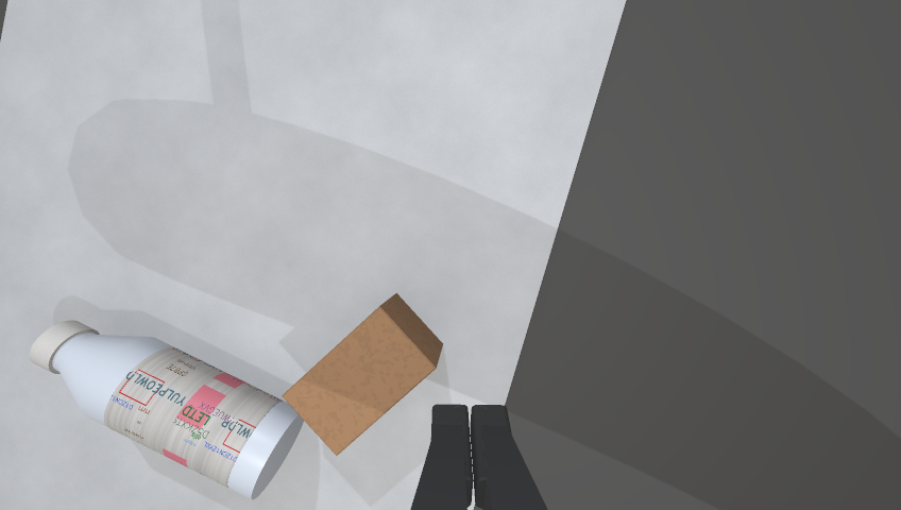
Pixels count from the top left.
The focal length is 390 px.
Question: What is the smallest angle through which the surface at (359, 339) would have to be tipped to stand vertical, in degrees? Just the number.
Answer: 90

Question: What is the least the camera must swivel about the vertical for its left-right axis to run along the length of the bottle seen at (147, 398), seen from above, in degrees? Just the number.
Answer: 25

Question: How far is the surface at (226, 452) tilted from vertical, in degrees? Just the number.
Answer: 76

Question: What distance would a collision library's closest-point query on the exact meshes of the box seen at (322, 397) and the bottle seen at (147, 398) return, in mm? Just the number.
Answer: 15

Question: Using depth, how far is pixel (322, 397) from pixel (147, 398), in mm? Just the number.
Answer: 99

